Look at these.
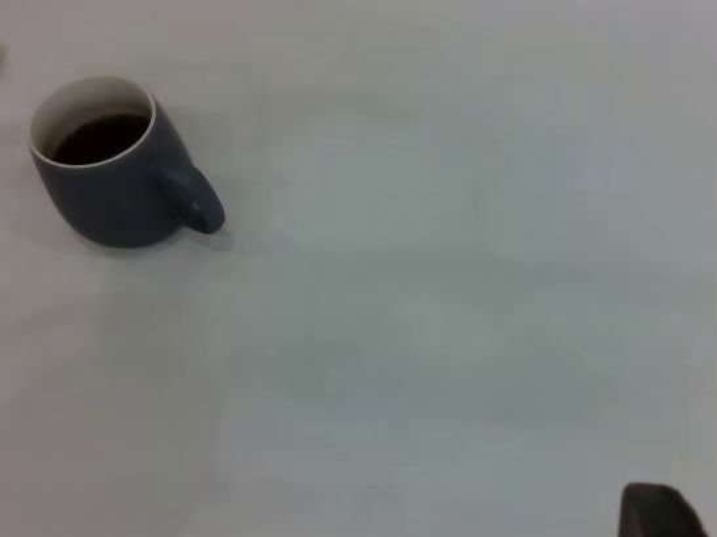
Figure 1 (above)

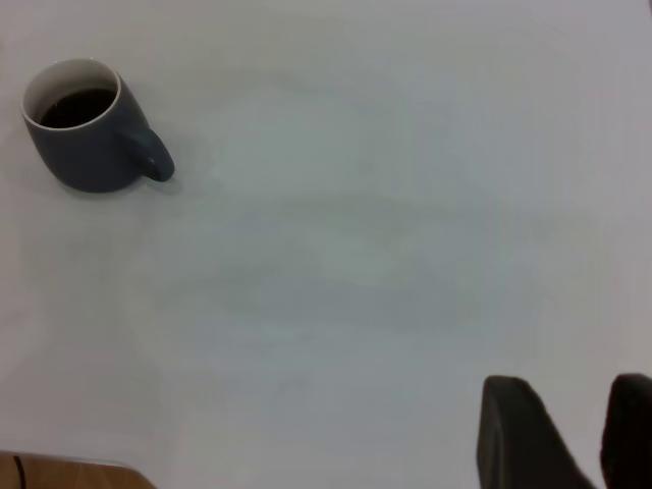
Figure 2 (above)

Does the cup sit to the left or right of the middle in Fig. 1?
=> Left
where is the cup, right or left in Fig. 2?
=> Left
